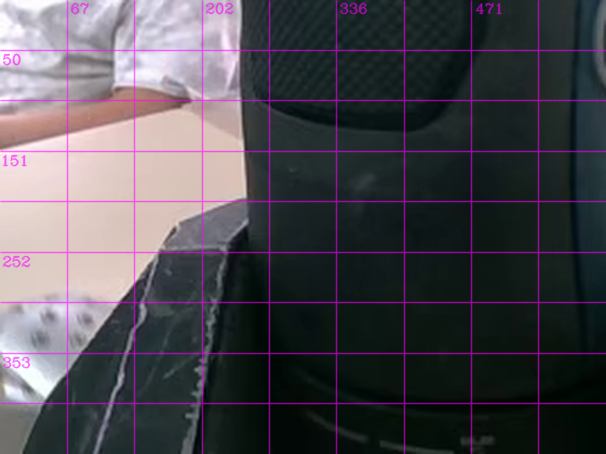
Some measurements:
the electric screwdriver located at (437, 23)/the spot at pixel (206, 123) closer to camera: The electric screwdriver located at (437, 23).
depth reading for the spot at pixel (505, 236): 2.6 inches.
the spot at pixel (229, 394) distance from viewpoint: 2.7 inches.
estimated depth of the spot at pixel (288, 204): 2.9 inches.
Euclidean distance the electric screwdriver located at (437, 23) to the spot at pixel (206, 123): 29.9 inches.
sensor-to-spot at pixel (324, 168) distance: 2.7 inches.
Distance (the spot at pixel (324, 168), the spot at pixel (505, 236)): 0.6 inches.
